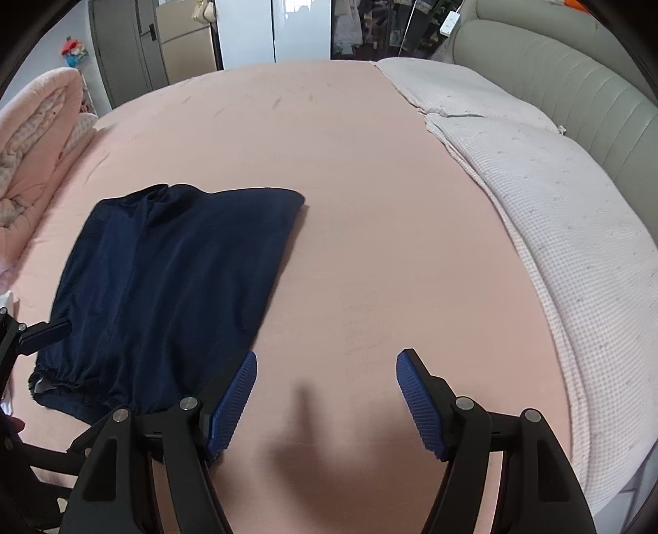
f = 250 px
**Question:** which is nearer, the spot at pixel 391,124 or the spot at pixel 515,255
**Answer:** The spot at pixel 515,255.

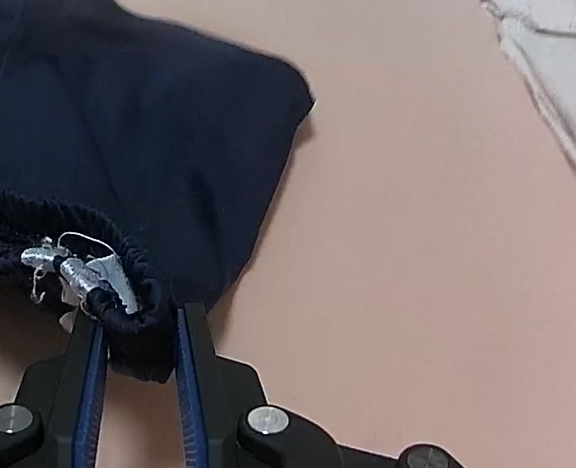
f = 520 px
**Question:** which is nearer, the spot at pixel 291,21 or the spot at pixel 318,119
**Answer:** The spot at pixel 318,119.

